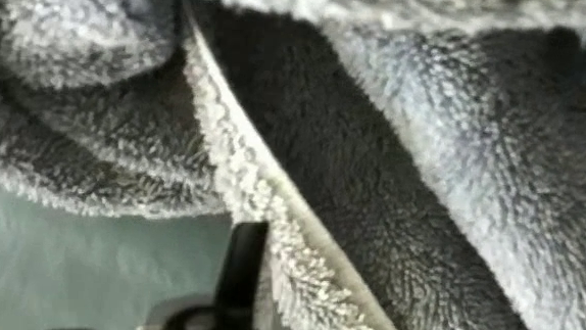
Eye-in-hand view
Question: Note to self: check how much farther the surface at column 347, row 44 is from the camera than the surface at column 581, row 16.
Answer: 4.6cm

Question: Note to self: check how much farther the surface at column 103, row 169 is from the camera than the surface at column 397, row 78.
Answer: 3.5cm

Question: What's the z-distance of the surface at column 233, row 200 from the camera?
Answer: 18.4cm

Question: What distance is the surface at column 497, row 206 from the camera at?
Answer: 16.9cm

Question: Give me the depth of the surface at column 444, row 322.
Answer: 18.6cm

Question: Straight-line distance, the surface at column 233, row 200 to the surface at column 347, row 44?
Answer: 4.7cm

